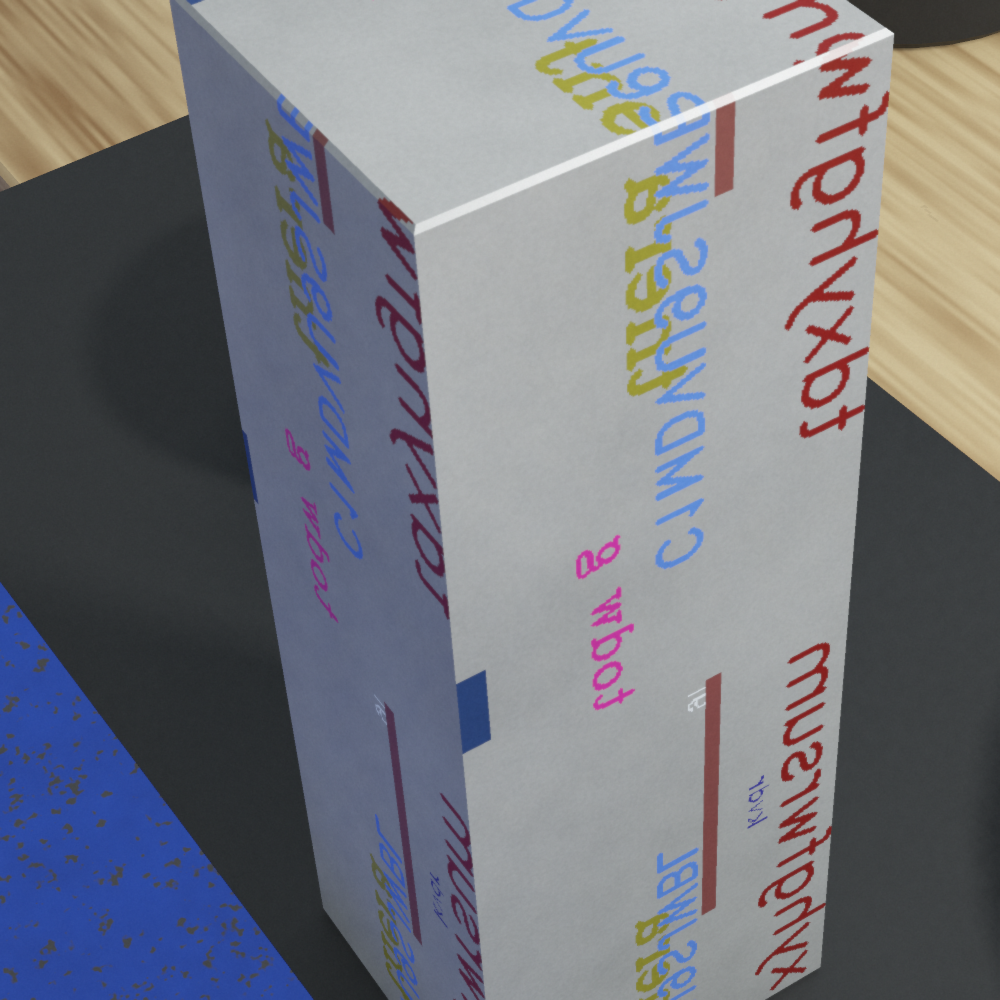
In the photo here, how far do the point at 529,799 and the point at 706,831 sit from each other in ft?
0.157

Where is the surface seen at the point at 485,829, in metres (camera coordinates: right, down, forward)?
(-0.002, 0.051, 0.367)

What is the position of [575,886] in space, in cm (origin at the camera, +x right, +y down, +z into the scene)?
(1.3, 6.4, 39.1)

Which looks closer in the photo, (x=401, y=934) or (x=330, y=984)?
(x=401, y=934)

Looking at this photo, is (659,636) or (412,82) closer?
(412,82)

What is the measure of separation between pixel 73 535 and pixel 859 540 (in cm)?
18.4

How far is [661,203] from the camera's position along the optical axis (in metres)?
0.305

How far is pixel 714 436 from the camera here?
13.39 inches

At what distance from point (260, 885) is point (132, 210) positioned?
0.236 m

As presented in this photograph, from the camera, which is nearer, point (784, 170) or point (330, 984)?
point (784, 170)

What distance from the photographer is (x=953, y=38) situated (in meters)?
0.679

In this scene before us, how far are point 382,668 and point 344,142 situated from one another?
0.102 meters

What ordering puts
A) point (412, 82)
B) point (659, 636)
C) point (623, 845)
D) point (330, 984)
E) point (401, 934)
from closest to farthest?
1. point (412, 82)
2. point (659, 636)
3. point (623, 845)
4. point (401, 934)
5. point (330, 984)

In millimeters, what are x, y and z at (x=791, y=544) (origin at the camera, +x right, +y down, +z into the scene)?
(45, 7, 367)

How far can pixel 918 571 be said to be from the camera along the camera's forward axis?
53.4cm

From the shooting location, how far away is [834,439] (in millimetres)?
357

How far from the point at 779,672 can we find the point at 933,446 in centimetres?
19.0

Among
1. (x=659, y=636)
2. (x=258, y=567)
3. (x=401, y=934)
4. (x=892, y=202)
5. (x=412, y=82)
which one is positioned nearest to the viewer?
(x=412, y=82)

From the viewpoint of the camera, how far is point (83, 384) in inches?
23.42

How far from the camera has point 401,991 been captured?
0.446 metres

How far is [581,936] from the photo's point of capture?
402 millimetres

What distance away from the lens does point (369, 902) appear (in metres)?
0.439

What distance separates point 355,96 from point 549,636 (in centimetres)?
8.8
